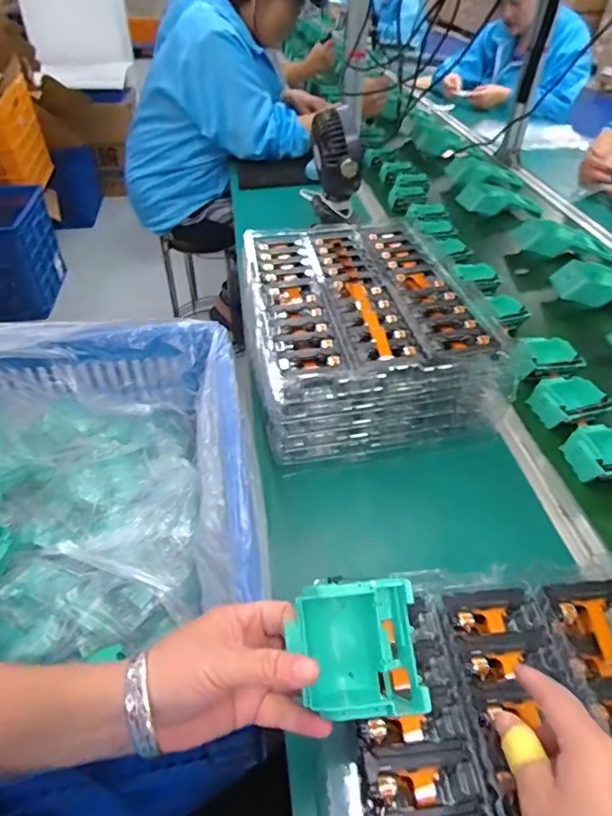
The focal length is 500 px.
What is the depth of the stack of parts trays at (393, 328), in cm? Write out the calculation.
Opposite edges: (245, 342), (511, 342)
True size ≈ 36.1 cm
Size in the image = 511 - 245 = 266 px
Depth = focal length · true size / size in the image = 500 · 36.1 / 266 = 67.9 cm
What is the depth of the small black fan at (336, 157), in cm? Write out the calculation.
Opposite edges: (336, 107), (337, 223)
True size ≈ 22.2 cm
Size in the image = √((337 - 336)² + (223 - 107)²) = 116 px
Depth = focal length · true size / size in the image = 500 · 22.2 / 116 = 95.7 cm
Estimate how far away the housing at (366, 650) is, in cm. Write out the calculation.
Opposite edges: (285, 647), (413, 647)
True size ≈ 7.6 cm
Size in the image = 413 - 285 = 128 px
Depth = focal length · true size / size in the image = 500 · 7.6 / 128 = 29.7 cm
